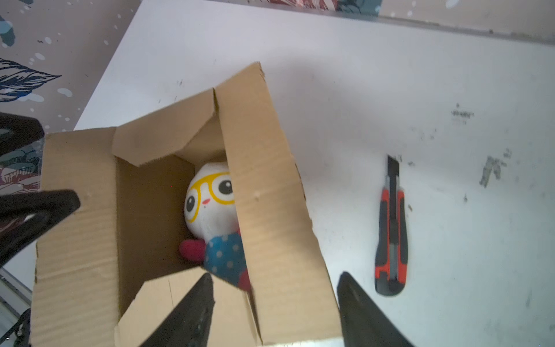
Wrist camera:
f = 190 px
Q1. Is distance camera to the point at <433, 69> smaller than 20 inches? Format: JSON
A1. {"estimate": true}

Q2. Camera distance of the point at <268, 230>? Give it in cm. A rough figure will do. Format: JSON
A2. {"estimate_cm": 16}

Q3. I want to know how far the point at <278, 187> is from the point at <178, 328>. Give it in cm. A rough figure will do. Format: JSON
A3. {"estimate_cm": 12}

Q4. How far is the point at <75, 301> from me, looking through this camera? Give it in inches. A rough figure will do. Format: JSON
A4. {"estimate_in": 7}

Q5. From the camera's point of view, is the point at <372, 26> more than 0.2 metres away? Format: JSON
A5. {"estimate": true}

